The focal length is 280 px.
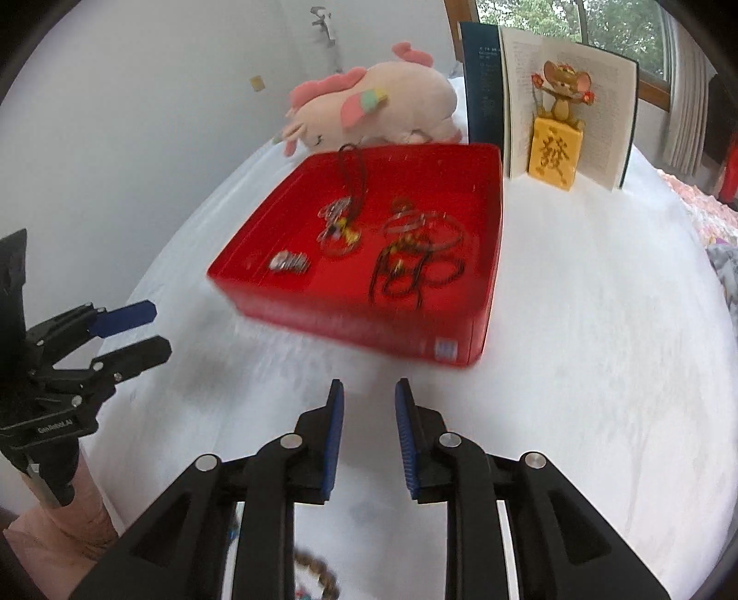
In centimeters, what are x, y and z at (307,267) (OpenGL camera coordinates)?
(-6.5, 5.1, -29.8)

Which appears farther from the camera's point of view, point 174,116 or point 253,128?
point 253,128

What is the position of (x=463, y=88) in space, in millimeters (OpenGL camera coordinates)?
(288, 684, -619)

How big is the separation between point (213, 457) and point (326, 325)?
152mm

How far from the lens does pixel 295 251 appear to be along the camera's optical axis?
0.324 meters

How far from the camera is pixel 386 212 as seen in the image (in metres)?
0.324

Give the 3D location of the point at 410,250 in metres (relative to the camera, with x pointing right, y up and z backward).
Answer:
(0.042, 0.063, -0.273)

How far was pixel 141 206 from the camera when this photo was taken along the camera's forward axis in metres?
0.809

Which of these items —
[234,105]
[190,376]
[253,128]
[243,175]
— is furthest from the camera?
[253,128]

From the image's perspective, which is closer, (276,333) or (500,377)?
(500,377)

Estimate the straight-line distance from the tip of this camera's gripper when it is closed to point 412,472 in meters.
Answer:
0.059

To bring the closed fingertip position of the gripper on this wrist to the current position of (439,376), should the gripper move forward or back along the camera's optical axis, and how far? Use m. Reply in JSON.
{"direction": "forward", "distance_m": 0.068}

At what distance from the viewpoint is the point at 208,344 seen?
11.03 inches

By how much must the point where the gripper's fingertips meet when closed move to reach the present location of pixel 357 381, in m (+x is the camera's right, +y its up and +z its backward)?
(-0.010, -0.015, -0.083)

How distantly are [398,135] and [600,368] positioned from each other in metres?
0.431

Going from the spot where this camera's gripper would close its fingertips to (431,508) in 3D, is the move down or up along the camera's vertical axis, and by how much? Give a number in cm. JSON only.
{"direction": "down", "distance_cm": 8.6}

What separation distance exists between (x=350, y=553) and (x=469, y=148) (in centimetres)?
37.9

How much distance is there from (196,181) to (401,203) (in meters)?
1.175

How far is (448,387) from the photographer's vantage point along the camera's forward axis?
19.1 cm

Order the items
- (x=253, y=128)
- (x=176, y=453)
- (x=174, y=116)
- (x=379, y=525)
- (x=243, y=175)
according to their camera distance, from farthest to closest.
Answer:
(x=253, y=128), (x=174, y=116), (x=243, y=175), (x=176, y=453), (x=379, y=525)

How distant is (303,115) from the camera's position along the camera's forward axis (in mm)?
363

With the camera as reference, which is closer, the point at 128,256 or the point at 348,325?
the point at 348,325

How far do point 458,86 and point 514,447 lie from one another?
984mm

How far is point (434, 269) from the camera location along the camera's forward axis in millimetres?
254

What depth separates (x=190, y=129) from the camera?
0.876m

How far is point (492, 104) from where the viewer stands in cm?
26.5

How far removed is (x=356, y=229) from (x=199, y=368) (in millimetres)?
235
